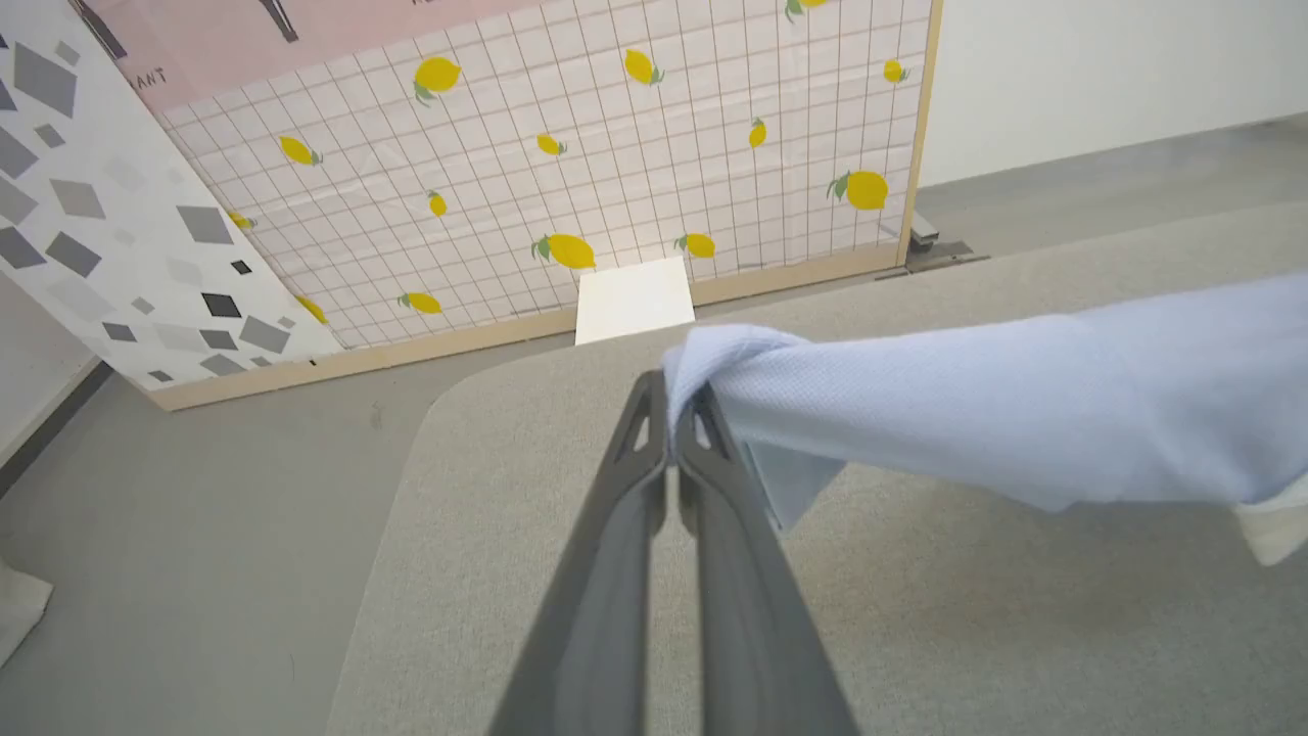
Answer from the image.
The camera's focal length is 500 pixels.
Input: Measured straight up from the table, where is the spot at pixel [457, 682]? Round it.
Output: 0.00 metres.
